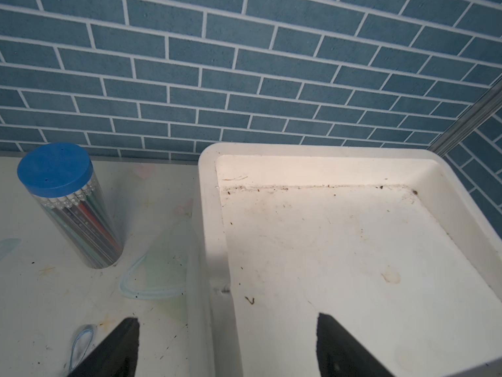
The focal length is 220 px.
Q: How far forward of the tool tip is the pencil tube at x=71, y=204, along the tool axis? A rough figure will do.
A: 16 cm
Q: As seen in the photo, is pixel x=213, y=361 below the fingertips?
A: yes
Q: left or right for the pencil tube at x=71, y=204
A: left
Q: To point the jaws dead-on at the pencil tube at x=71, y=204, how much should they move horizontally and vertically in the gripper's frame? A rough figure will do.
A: 18 cm left / 4 cm down
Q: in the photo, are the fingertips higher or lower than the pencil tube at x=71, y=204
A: lower
